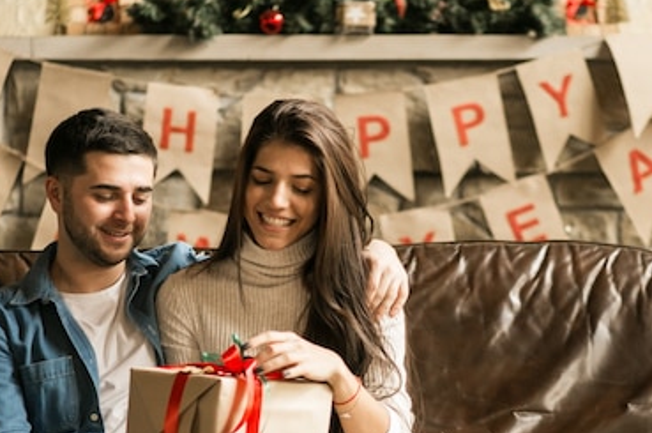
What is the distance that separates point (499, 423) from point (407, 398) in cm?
42

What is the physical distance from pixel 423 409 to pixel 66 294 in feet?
2.42

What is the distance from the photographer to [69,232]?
2.75m

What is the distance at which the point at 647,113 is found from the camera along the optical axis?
14.2 feet

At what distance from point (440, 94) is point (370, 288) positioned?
179cm

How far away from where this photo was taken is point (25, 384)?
2.69 meters

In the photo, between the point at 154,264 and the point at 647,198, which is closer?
the point at 154,264

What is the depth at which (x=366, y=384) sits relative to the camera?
259 centimetres

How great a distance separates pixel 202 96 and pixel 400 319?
1.81m

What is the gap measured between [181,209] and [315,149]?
181 cm

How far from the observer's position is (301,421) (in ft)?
7.28

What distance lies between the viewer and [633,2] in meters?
4.56

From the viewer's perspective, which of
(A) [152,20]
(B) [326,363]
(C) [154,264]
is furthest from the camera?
(A) [152,20]

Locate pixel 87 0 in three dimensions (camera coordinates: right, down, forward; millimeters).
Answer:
(-690, -624, 4499)

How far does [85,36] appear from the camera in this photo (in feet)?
14.5

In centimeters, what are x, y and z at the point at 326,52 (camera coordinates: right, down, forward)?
(0, -47, 439)

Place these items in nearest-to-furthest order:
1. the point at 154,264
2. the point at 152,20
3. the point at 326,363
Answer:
the point at 326,363
the point at 154,264
the point at 152,20

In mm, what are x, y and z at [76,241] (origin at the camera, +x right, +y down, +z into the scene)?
(-443, 44, 2748)

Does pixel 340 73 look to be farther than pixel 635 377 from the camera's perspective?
Yes

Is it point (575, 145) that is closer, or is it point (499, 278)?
point (499, 278)

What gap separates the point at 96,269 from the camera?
277 cm

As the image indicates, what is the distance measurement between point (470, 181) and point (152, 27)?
1.02 meters

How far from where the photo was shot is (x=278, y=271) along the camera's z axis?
271cm
